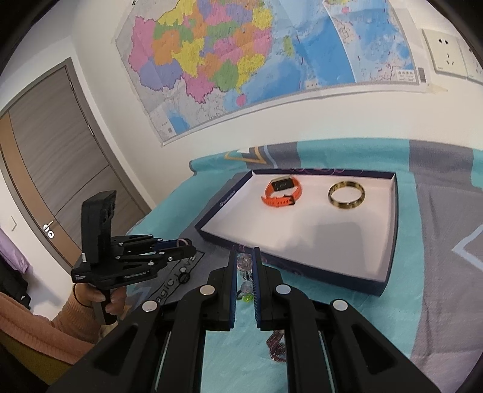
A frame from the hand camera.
Q: Looking at the picture, would you say the orange watch is left or right of the map?
A: right
Q: To reach the orange watch in this image, which way should the map go vertically?
A: down
Q: Does the orange watch exceed the width that fits between gripper fingers opened to 40 mm?
A: yep
